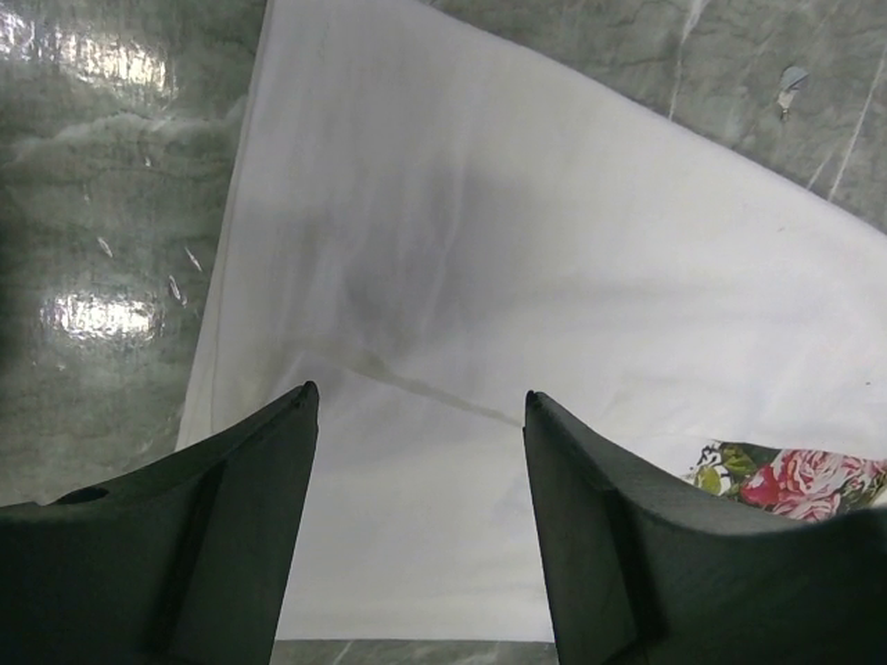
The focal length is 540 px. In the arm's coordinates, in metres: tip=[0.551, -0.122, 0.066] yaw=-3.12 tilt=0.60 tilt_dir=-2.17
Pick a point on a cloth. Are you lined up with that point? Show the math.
Cloth: pixel (463, 229)
Going straight down, the gripper lands at: (374, 335)
Error right in the image ≈ 0.033 m
Error up in the image ≈ 0.035 m
Image right, in the arm's axes = (cos(yaw), sin(yaw)) = (cos(-3.12), sin(-3.12)) = (-1.000, -0.022)
Image up, in the arm's axes = (-sin(yaw), cos(yaw)) = (0.022, -1.000)
Move = error right × image right + error up × image up = 0.033 × (-1.000, -0.022) + 0.035 × (0.022, -1.000) = (-0.032, -0.036) m
Goal = tip + move = (0.551, -0.122) + (-0.032, -0.036) = (0.519, -0.158) m
Length of the move = √((-0.032)² + (-0.036)²) = 0.048 m
Lined up (within 0.02 m)? 0.048 ≥ 0.02, so no
